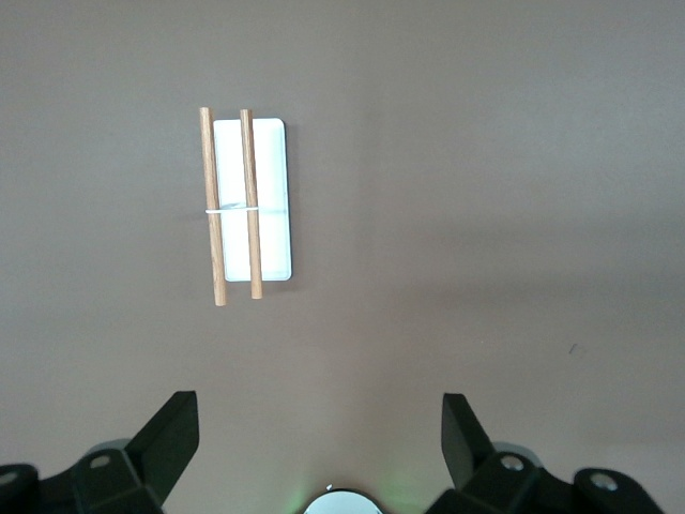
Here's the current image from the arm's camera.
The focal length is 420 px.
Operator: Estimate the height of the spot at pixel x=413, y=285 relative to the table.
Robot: Its height is 0.000 metres.
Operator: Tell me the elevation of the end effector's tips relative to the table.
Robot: The tips are 0.485 metres up.
